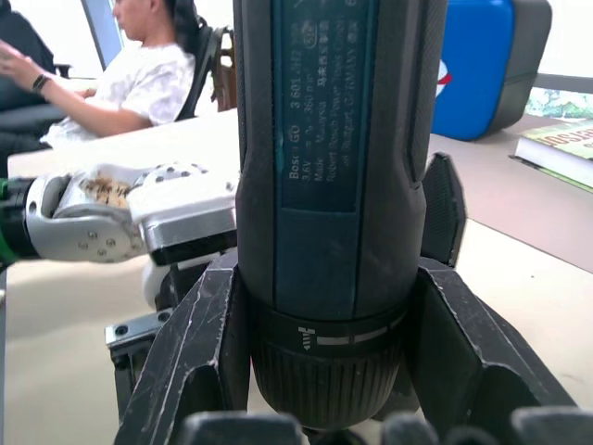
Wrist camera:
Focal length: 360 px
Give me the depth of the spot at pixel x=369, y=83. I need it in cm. The camera is 5.6 cm from the spot at pixel x=369, y=83.
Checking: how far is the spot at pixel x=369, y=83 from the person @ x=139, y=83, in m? My estimate is 1.260 m.
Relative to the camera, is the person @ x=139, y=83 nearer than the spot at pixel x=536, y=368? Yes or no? no
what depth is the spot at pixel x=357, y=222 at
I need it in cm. Looks like 6.1 cm.
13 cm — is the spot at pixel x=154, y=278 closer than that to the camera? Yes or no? no
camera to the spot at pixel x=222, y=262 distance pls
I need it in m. The camera is 0.081 m from the spot at pixel x=222, y=262.
